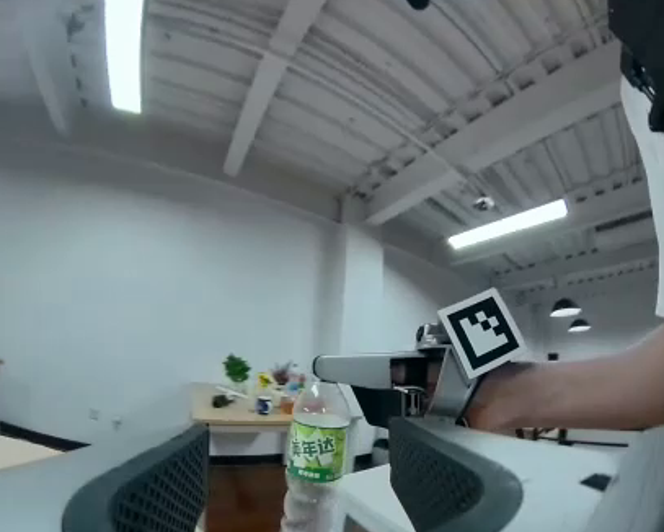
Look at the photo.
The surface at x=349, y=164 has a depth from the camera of 2.56 m.
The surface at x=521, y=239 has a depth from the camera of 3.18 m.
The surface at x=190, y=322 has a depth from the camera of 1.83 m.
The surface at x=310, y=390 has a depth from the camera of 0.23 m.
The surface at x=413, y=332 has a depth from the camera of 3.38 m.
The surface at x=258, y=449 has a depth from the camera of 1.83 m.
